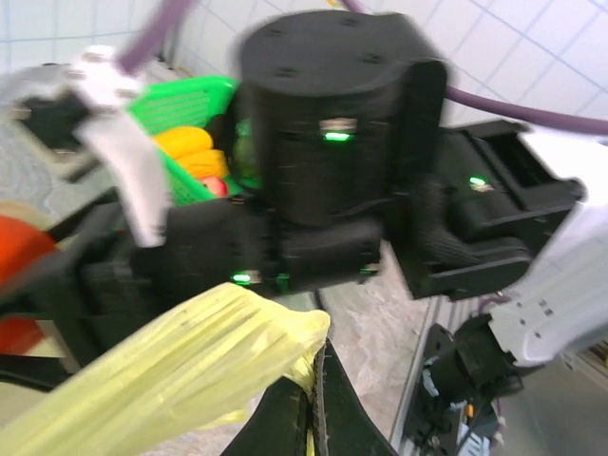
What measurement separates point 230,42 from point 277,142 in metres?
0.733

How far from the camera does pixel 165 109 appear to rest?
545 mm

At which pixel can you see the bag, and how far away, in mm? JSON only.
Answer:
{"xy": [180, 375], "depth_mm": 81}

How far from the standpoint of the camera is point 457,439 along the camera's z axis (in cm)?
46.5

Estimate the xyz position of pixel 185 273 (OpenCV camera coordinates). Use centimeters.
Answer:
(-5.0, 1.9, 16.0)

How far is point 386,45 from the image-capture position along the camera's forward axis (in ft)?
0.394

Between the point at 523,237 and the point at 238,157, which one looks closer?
the point at 523,237

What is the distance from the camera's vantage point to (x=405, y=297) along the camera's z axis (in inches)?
23.96

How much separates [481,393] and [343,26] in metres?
0.463

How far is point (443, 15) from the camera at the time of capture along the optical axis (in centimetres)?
57.6

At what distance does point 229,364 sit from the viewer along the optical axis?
0.269ft

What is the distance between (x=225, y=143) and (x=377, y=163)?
515mm

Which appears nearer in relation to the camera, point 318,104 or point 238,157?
point 318,104

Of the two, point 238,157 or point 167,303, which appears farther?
point 238,157

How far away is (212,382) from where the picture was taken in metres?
0.082

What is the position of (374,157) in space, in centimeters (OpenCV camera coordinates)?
(2.5, -2.5, 12.9)

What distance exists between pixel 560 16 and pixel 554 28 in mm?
15

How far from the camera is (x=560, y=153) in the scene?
0.607ft
